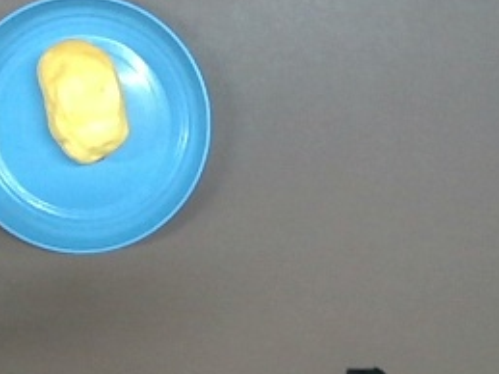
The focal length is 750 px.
Q1. What's the distance to the plate located at (70, 207) from the camera position in centimetres? Leave out the unit.
A1. 58.2

Q2. Determine whether the yellow potato located at (83, 99) is narrower than 3 cm.
A2. no

Q3. Need to know how long the yellow potato located at (83, 99) is before moving on. Report lengths in centimetres. Leave out the unit.
A3. 8.8

